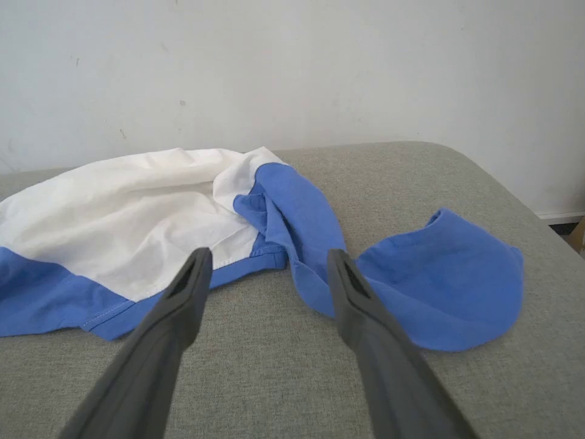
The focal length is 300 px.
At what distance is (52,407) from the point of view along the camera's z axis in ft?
0.56

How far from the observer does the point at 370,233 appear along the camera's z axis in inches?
11.64

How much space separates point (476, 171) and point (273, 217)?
0.30 metres

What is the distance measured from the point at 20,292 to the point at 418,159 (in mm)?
464

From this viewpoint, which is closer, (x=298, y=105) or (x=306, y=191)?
(x=306, y=191)

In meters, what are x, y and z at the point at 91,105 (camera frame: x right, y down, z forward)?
(-0.351, -0.199, 0.511)

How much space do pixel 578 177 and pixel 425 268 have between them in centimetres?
70.9

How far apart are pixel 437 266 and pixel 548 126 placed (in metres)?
0.57

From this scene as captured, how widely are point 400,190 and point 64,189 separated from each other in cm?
34.3

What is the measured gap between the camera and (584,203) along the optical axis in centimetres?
74.1

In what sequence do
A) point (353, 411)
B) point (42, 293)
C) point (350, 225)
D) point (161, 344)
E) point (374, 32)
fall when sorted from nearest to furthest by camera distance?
point (161, 344) → point (353, 411) → point (42, 293) → point (350, 225) → point (374, 32)

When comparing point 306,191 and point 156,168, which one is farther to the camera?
point 156,168

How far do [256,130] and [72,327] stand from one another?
443mm

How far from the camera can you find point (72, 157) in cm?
56.4

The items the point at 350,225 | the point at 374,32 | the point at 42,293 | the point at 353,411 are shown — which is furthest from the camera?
the point at 374,32

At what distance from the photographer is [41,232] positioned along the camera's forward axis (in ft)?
0.76

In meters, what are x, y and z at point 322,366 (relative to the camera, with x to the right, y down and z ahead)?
(0.020, 0.099, 0.197)

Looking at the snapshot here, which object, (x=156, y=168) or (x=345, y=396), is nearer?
(x=345, y=396)

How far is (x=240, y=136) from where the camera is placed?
0.57 metres

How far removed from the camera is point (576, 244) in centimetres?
73.6

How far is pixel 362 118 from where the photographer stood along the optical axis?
0.56m

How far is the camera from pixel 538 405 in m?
0.18

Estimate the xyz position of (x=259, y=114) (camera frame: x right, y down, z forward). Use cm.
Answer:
(-5.9, -18.6, 54.6)
